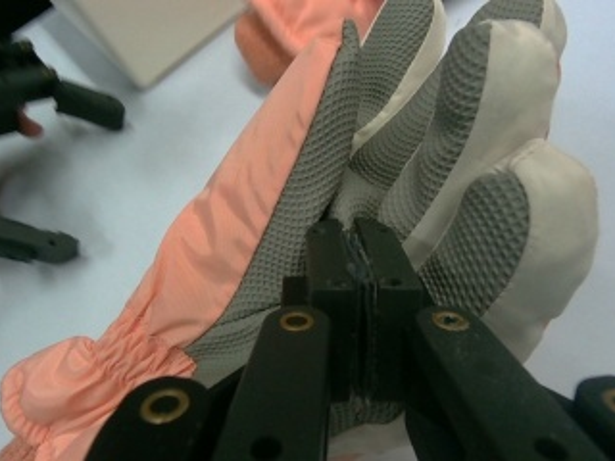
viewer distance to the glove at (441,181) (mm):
89
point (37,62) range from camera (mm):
246
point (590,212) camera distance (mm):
74
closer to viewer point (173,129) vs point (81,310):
point (81,310)
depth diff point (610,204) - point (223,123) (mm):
-87
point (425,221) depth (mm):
95
